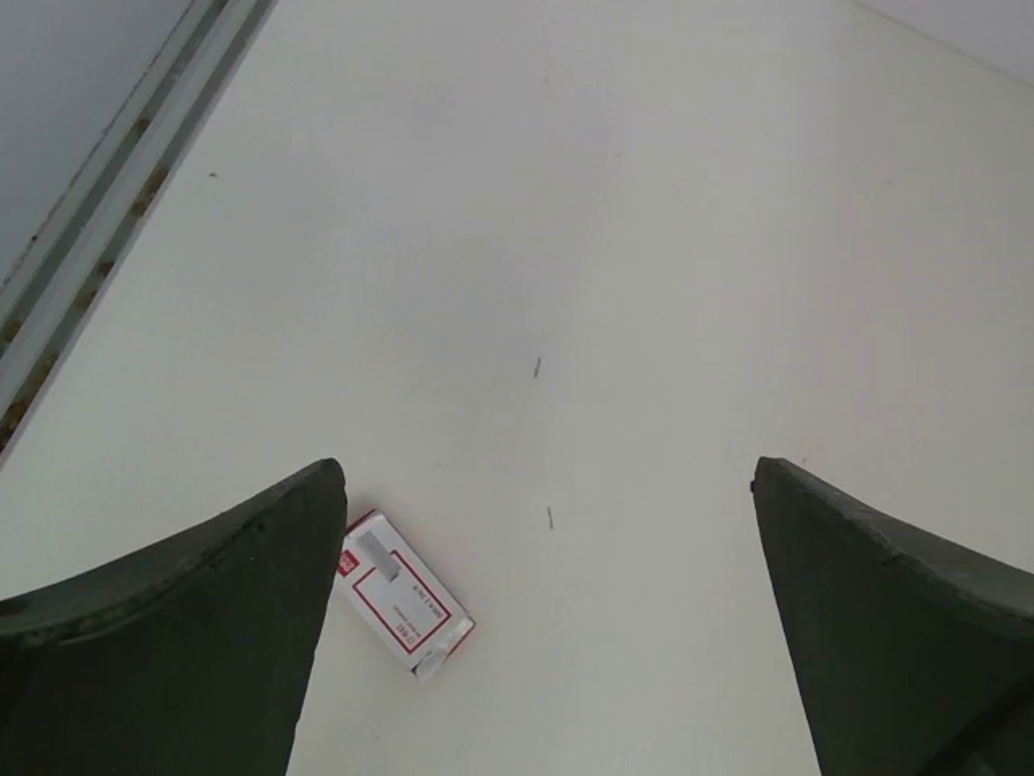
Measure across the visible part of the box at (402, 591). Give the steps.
Physical size ≈ 3.8 cm
Endpoints: (367, 622), (428, 569)
Size in pixels = √((428 − 367)² + (622 − 569)²) = 81 px
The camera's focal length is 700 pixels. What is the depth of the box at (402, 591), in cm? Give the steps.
Distance = focal length × physical size ÷ size in pixels = 700 × 3.8 ÷ 81 = 32.8 cm
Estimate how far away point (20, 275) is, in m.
0.37
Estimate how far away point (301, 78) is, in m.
0.42
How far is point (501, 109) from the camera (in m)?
0.45
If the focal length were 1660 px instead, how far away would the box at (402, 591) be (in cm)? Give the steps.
Distance = focal length × physical size ÷ size in pixels = 1660 × 3.8 ÷ 81 = 77.9 cm
